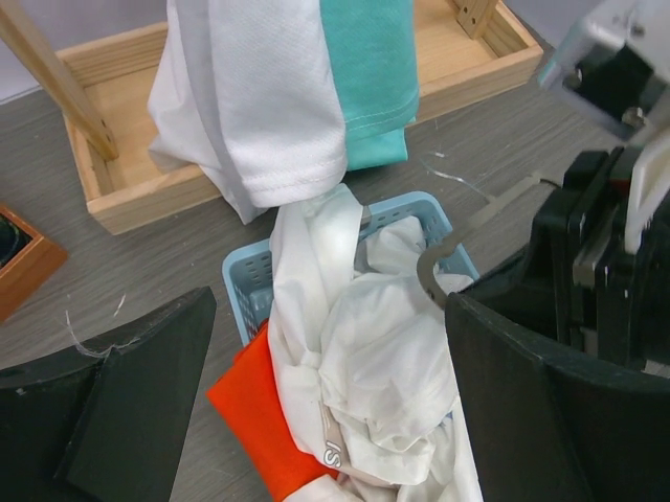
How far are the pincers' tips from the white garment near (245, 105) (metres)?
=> 0.094
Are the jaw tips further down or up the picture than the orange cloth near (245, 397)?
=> up
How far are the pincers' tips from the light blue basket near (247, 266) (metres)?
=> 0.240
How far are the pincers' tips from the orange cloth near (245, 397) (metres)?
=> 0.176
